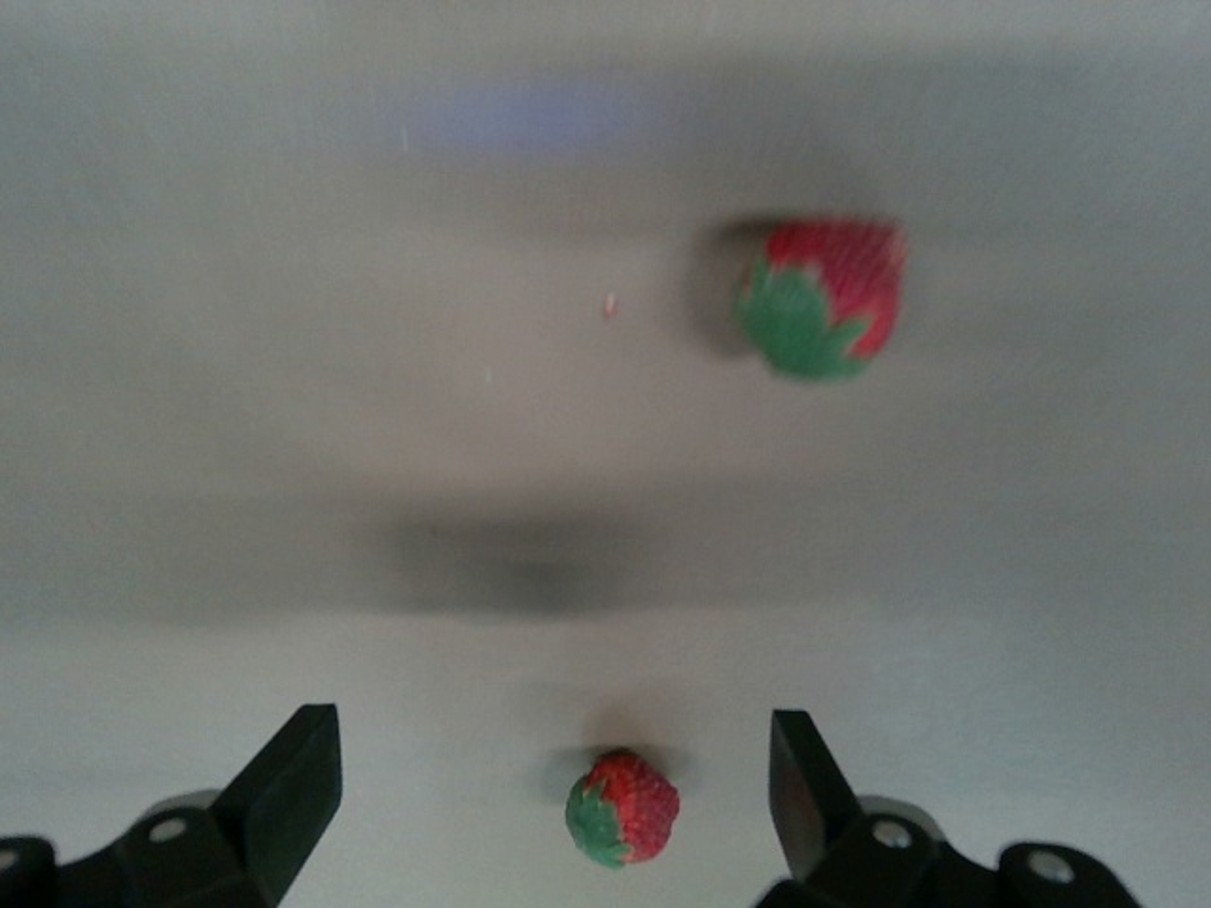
Width of the strawberry at column 625, row 804 greater than 4.7 centimetres? (Y/N) N
depth of the strawberry at column 625, row 804
I need it in centimetres. Round it. Approx. 23 centimetres
